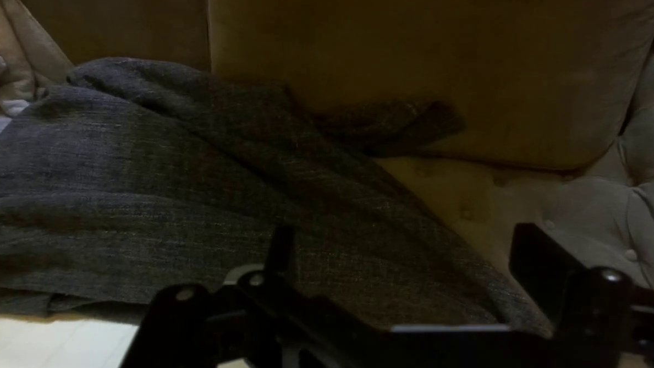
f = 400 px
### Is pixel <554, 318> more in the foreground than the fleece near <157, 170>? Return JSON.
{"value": true}

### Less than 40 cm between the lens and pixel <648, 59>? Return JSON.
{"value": false}

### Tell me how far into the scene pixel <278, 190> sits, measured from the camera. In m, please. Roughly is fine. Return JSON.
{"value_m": 0.72}

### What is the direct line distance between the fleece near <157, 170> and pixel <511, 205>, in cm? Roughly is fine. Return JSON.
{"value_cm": 65}

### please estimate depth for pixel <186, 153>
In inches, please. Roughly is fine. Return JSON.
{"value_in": 28}

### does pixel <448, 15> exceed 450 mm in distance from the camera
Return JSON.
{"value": true}

